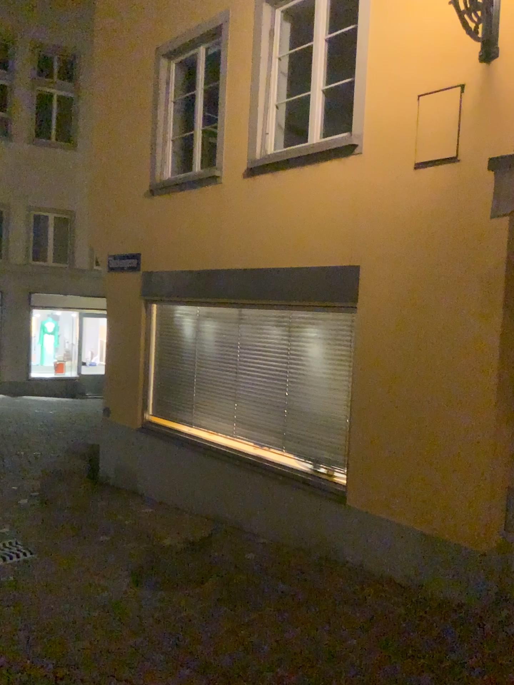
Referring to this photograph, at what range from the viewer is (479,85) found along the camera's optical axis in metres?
3.65

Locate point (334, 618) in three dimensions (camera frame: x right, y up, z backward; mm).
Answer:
(487, -1753, -3529)

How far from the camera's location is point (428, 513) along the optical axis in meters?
3.90

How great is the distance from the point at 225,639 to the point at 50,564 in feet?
5.78

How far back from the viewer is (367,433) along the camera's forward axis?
4.28 m

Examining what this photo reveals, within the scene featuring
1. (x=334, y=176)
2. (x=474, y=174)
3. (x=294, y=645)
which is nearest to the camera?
(x=294, y=645)

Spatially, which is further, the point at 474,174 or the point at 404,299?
the point at 404,299

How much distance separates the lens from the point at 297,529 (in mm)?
4789

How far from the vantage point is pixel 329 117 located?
183 inches

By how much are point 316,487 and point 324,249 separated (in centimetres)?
196

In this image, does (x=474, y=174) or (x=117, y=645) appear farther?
(x=474, y=174)

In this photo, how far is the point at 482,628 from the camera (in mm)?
3418

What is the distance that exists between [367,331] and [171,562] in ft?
7.42

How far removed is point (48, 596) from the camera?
3838 mm

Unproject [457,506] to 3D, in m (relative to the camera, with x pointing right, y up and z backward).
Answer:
(1.33, -1.12, -3.75)

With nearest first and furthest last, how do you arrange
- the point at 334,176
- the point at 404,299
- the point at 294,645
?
1. the point at 294,645
2. the point at 404,299
3. the point at 334,176

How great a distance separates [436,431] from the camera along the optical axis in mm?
3873

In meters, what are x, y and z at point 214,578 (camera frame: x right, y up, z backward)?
(-0.30, -1.76, -4.14)

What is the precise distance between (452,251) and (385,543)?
2.13 metres

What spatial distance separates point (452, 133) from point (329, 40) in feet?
5.21

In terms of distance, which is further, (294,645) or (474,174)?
(474,174)

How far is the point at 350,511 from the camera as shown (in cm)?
437

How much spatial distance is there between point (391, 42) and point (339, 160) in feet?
2.92
